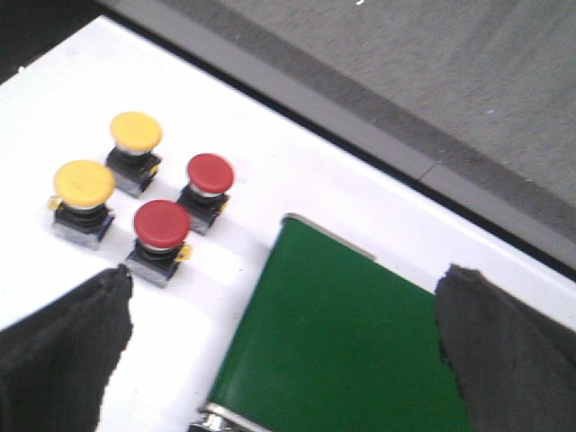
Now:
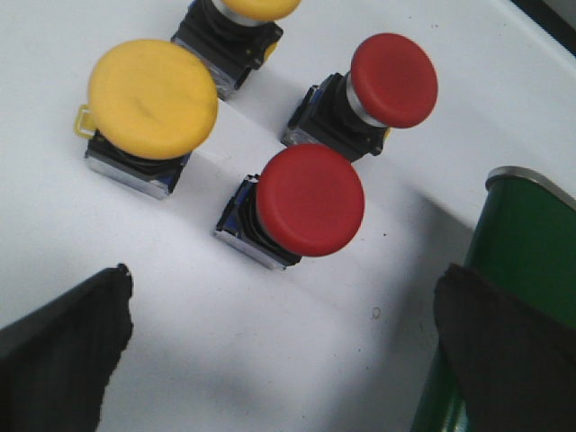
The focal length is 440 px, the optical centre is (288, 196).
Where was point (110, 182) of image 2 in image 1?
[66, 242]
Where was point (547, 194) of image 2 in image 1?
[306, 223]
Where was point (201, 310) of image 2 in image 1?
hidden
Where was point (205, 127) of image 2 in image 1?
[107, 193]
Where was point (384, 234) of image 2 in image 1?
[240, 270]
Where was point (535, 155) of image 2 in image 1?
[348, 222]
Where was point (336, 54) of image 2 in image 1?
hidden
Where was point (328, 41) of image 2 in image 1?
hidden
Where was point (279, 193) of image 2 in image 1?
[143, 219]
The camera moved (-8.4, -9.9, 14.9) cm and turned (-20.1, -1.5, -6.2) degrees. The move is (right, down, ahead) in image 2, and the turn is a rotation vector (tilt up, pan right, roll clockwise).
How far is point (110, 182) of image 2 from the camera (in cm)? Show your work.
Match in image 1: (66, 242)
Lens distortion: small
Corrected for the turn = (66, 242) rotated by (20.1, 1.5, 6.2) degrees = (78, 61)
Parallax in y = 61 - 182 = -121 px
Pixels from centre = 61 - 196 = -135 px
Depth = (focal length * move down - pixels from centre * move ahead) / parallax = (440 * (-9.9) - (-135) * 14.9) / (-121) = (-4356 - (-2011.5)) / (-121) = -2344.5 / (-121) = 19.4 cm
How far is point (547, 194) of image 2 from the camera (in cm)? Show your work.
Match in image 1: (306, 223)
Lens distortion: small
Corrected for the turn = (306, 223) rotated by (20.1, 1.5, 6.2) degrees = (324, 68)
Parallax in x = 324 - 547 = -223 px
Pixels from centre = 324 - 288 = 36 px
Depth = (focal length * move right - pixels from centre * move ahead) / parallax = (440 * (-8.4) - 36 * 14.9) / (-223) = (-3696 - 536.4) / (-223) = -4232.4 / (-223) = 19.0 cm
